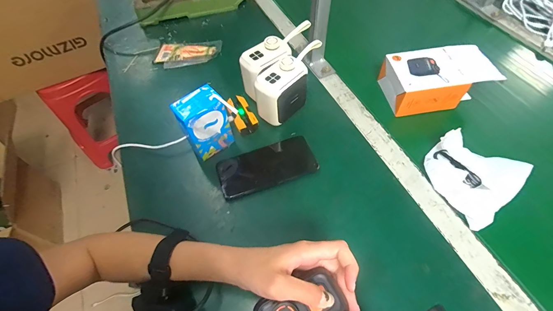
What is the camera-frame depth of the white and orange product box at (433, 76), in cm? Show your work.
Edge pixels: (380, 87), (498, 69)
True span across the view ≈ 21.4 cm
Apparent span = √((498 − 380)² + (87 − 69)²) = 119 px
Focal length ≈ 280 px
Depth = focal length × true span ÷ apparent span = 280 × 21.4 ÷ 119 = 50.4 cm
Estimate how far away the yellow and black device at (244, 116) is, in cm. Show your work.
Edge pixels: (230, 97), (251, 133)
True span across the view ≈ 7.5 cm
Apparent span = √((251 − 230)² + (133 − 97)²) = 42 px
Depth = focal length × true span ÷ apparent span = 280 × 7.5 ÷ 42 = 50.0 cm
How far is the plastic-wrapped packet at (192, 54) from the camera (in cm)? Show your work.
Edge pixels: (155, 57), (219, 52)
True span across the view ≈ 14.4 cm
Apparent span = √((219 − 155)² + (57 − 52)²) = 64 px
Depth = focal length × true span ÷ apparent span = 280 × 14.4 ÷ 64 = 63.0 cm
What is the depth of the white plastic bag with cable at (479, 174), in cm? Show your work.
Edge pixels: (441, 137), (512, 200)
True span across the view ≈ 13.8 cm
Apparent span = √((512 − 441)² + (200 − 137)²) = 95 px
Depth = focal length × true span ÷ apparent span = 280 × 13.8 ÷ 95 = 40.7 cm
